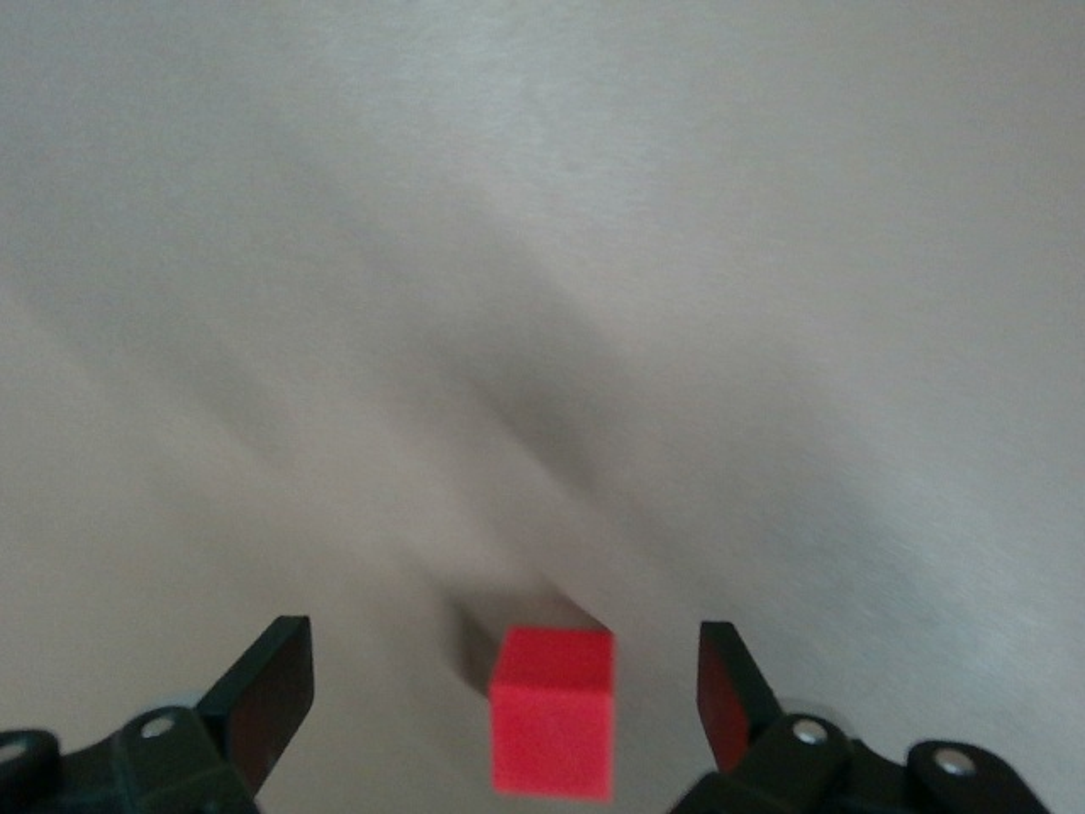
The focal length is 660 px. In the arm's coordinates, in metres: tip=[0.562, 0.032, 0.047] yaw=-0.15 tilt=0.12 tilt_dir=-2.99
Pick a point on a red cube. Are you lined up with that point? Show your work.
Red cube: at (551, 685)
Spot straight below the gripper: (527, 603)
Gap right in the picture ~ 0.011 m
Gap up in the picture ~ -0.010 m
Picture right, in the arm's axes = (cos(yaw), sin(yaw)) = (cos(-0.15), sin(-0.15)) = (0.989, -0.149)
Picture up, in the arm's axes = (-sin(yaw), cos(yaw)) = (0.149, 0.989)
Move = gap right * picture right + gap up * picture up = 0.011 * (0.989, -0.149) + (-0.010) * (0.149, 0.989) = (0.009, -0.012) m
Goal = tip + move = (0.562, 0.032) + (0.009, -0.012) = (0.571, 0.020) m
Length of the move = sqrt(0.009**2 + (-0.012)**2) = 0.015 m
Lined up (within 0.02 m)? 0.015 < 0.02, so yes
